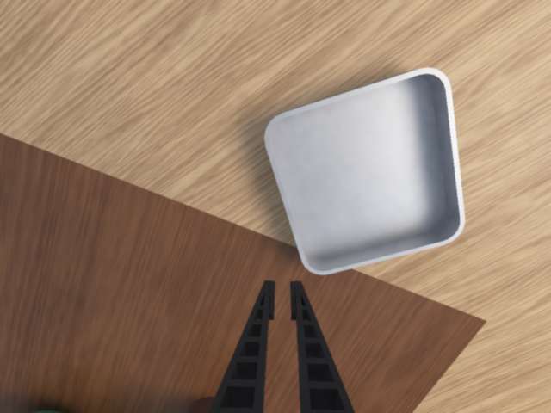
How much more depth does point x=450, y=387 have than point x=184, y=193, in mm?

65 millimeters.

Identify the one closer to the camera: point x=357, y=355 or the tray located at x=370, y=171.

The tray located at x=370, y=171.

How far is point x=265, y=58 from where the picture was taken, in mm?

204 millimeters.

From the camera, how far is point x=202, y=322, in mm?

278 millimeters.

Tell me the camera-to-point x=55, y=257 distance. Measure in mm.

257 millimeters.

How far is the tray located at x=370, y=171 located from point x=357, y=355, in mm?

182 millimeters.

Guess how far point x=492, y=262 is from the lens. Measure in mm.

254 millimeters.

